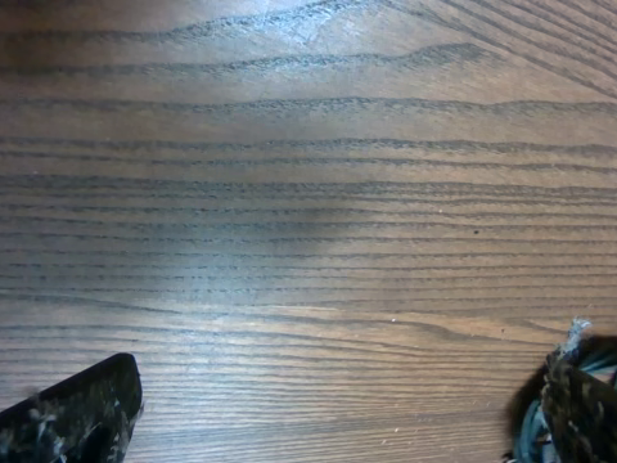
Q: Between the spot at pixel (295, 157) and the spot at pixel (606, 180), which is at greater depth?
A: The spot at pixel (606, 180), it's more distant.
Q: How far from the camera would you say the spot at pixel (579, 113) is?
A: About 17.0 cm.
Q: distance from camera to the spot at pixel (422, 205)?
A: It's roughly 17.2 cm from the lens.
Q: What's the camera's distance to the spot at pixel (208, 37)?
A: Roughly 12.6 cm.
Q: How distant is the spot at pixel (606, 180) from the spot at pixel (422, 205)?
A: The distance is about 10.3 cm.
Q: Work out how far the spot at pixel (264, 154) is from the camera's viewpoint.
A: About 14.6 cm.
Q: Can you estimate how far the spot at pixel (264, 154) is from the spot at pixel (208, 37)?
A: About 3.9 cm apart.
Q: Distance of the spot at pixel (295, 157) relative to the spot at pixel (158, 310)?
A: Approximately 7.8 cm.
